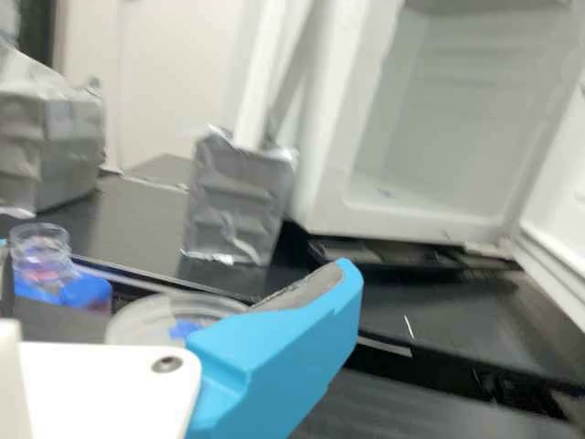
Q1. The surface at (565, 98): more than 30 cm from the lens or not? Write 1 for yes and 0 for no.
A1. 1

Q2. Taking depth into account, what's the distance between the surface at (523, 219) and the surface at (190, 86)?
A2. Approximately 90.9 cm

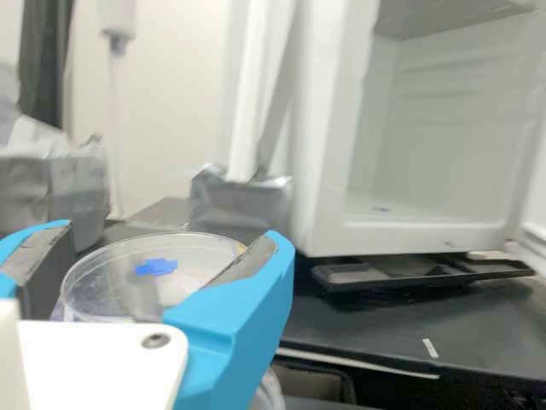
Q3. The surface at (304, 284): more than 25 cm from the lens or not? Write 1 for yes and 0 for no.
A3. 1

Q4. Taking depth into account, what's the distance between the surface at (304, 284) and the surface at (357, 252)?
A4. Approximately 6.6 cm

